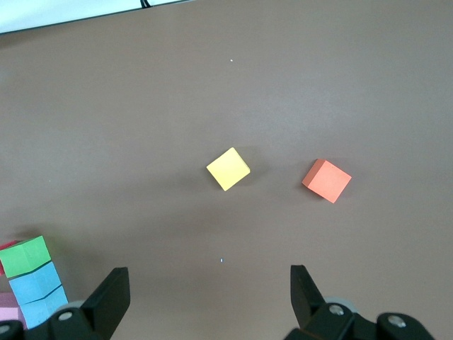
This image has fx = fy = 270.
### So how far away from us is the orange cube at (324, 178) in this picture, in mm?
It's 525 millimetres away.

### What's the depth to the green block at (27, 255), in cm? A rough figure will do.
Looks like 58 centimetres.

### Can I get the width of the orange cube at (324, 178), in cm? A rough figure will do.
Maybe 7 centimetres.

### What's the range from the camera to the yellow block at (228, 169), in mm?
Roughly 529 millimetres.

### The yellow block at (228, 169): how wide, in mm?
Maybe 63 millimetres.

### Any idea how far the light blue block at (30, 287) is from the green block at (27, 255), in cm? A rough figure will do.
Just about 7 centimetres.

